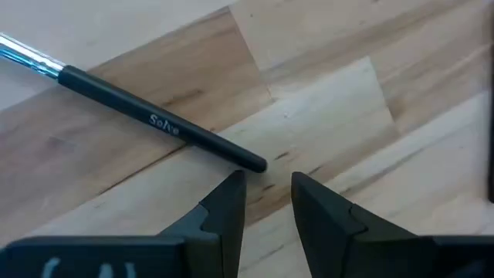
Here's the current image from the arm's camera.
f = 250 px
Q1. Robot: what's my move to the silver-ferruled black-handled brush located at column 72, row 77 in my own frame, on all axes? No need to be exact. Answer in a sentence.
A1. You'd move 73 millimetres left, 47 millimetres up and 6 millimetres back.

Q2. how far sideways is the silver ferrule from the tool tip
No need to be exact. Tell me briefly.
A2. 92 millimetres left to line up with the silver ferrule.

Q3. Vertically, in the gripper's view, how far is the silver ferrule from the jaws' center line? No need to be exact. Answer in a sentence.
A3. Jog 55 millimetres up.

